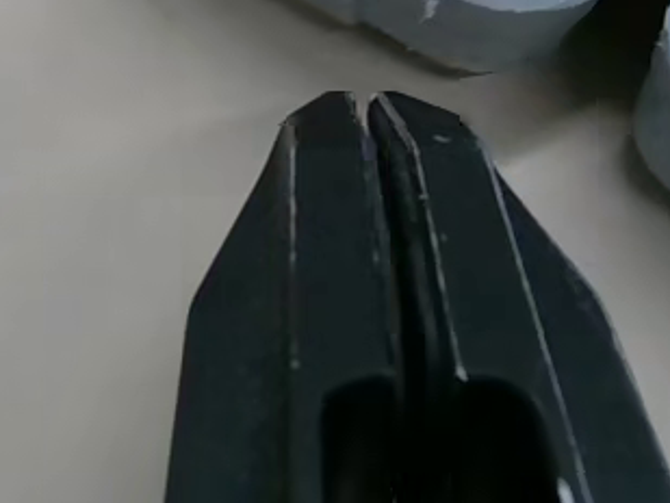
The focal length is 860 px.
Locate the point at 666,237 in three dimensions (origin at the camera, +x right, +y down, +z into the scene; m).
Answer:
(0.046, -0.002, 0.120)

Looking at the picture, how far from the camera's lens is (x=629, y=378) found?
62mm

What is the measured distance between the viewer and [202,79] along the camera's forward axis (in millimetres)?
125

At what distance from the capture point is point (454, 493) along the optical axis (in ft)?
0.211

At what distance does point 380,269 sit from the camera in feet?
0.206

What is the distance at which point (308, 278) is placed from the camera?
61mm

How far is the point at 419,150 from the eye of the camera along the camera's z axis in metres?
0.073

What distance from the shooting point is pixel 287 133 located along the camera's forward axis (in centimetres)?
7.7

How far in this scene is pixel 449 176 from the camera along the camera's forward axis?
7.1 centimetres

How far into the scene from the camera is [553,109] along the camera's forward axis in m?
0.125
